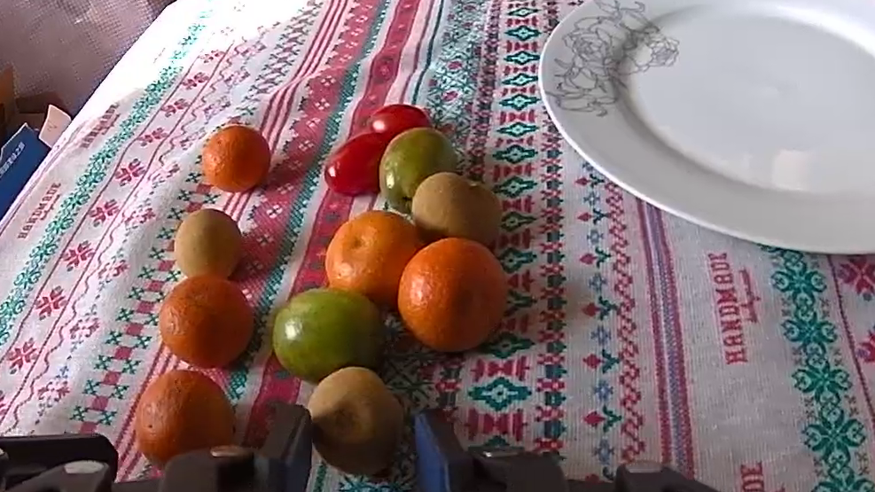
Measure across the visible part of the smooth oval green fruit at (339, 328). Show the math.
Real span ~ 3.3 cm
Edges: (273, 346), (381, 318)
Apparent span = sqrt((381 - 273)**2 + (346 - 318)**2) = 112 px
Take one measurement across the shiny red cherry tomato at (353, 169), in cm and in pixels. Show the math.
Real span ~ 2.5 cm
Edges: (347, 194), (362, 133)
Apparent span = sqrt((362 - 347)**2 + (194 - 133)**2) = 63 px
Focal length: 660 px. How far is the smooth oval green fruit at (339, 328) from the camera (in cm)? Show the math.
Distance from the camera = focal length * real span / apparent span = 660 * 3.3 / 112 = 19.4 cm
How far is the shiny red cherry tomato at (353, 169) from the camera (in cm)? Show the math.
Distance from the camera = focal length * real span / apparent span = 660 * 2.5 / 63 = 26.2 cm
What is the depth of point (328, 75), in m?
0.319
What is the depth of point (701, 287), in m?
0.179
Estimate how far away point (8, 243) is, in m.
0.310
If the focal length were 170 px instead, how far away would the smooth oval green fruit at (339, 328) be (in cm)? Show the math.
Distance from the camera = focal length * real span / apparent span = 170 * 3.3 / 112 = 5.0 cm
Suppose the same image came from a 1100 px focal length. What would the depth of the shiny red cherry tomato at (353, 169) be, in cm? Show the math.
Distance from the camera = focal length * real span / apparent span = 1100 * 2.5 / 63 = 43.7 cm
